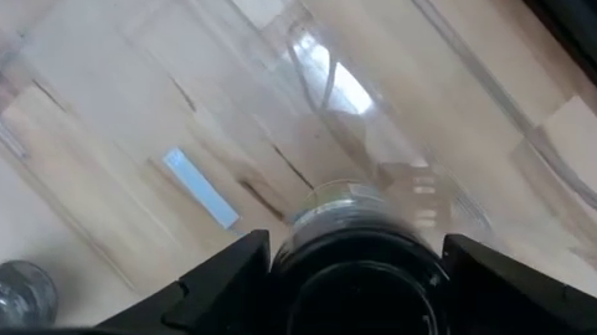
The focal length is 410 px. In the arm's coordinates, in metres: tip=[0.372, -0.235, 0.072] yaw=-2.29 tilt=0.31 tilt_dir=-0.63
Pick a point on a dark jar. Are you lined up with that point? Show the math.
Dark jar: at (356, 315)
Where the gripper would land: (358, 249)
Offset right in the picture: about -0.003 m
Offset up in the picture: about -0.006 m
Picture right, in the arm's axes = (cos(yaw), sin(yaw)) = (cos(-2.29), sin(-2.29)) = (-0.659, -0.752)
Picture up, in the arm's axes = (-sin(yaw), cos(yaw)) = (0.752, -0.659)
Move = offset right * picture right + offset up * picture up = -0.003 * (-0.659, -0.752) + (-0.006) * (0.752, -0.659) = (-0.003, 0.006) m
New position = tip + move = (0.372, -0.235) + (-0.003, 0.006) = (0.369, -0.229) m
Length of the move = sqrt((-0.003)^2 + 0.006^2) = 0.007 m
Lined up (within 0.02 m)? 0.007 < 0.02, so yes
